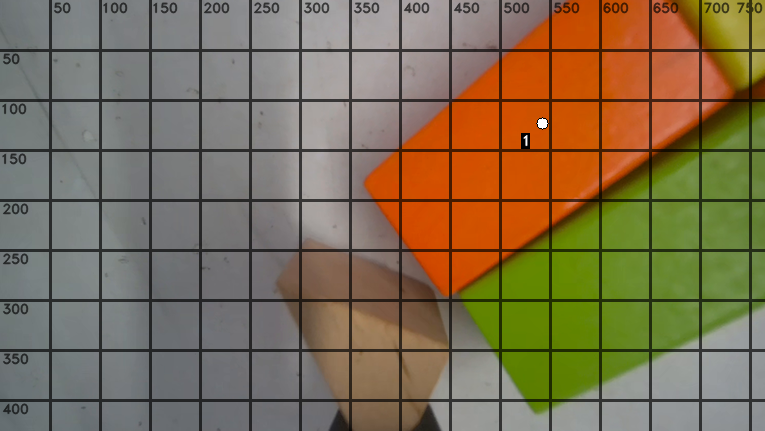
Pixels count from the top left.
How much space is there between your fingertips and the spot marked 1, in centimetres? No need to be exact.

approximately 8 cm

